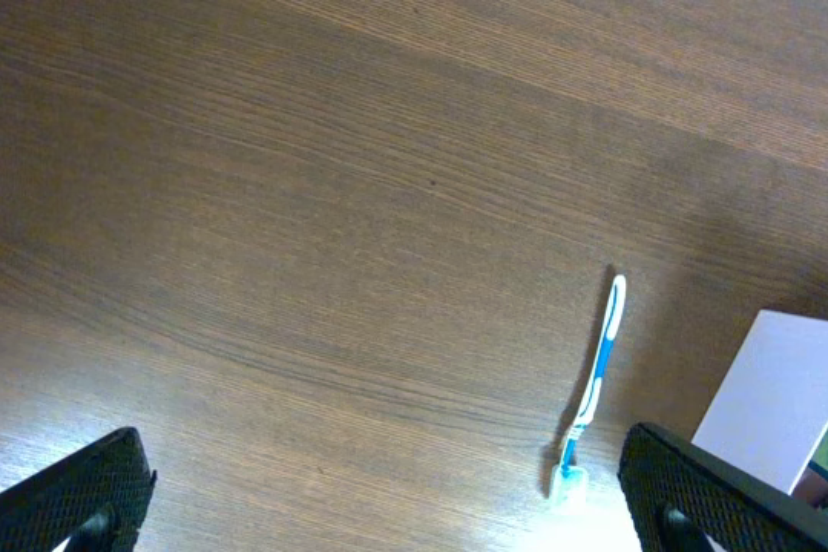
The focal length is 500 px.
Relative to my fingers, the blue-and-white toothbrush near (568, 492) is on my right.
The camera sees the blue-and-white toothbrush near (568, 492) at a depth of 378 millimeters.
In the gripper frame, the vertical correction needed to align with the blue-and-white toothbrush near (568, 492) is 243 millimeters down.
